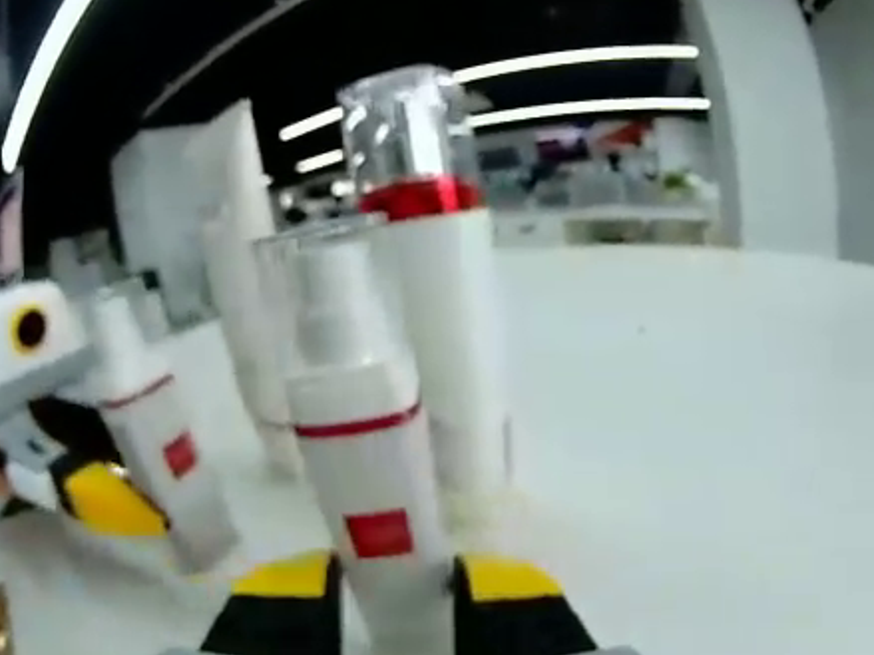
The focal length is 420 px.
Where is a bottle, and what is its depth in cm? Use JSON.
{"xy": [351, 377], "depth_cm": 8.8}
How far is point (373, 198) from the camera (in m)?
0.126
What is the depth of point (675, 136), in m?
3.296
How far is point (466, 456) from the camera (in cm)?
15.7
